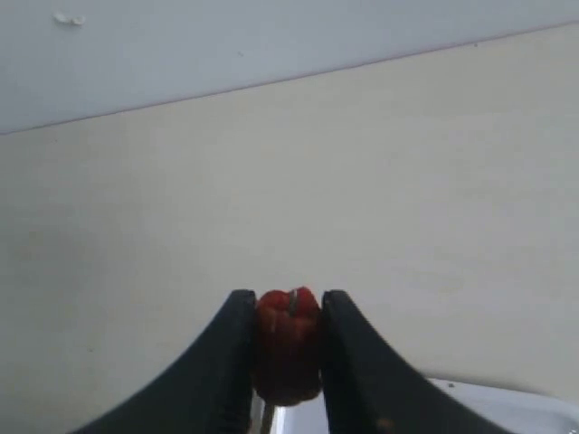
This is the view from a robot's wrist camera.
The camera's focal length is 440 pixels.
Query: Distance from the jaw tips to the glossy white plastic tray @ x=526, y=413 along the approach axis? [metres]
Result: 0.076 m
Query: Is the glossy white plastic tray on the left or right of the gripper as seen in the photo?
Result: right
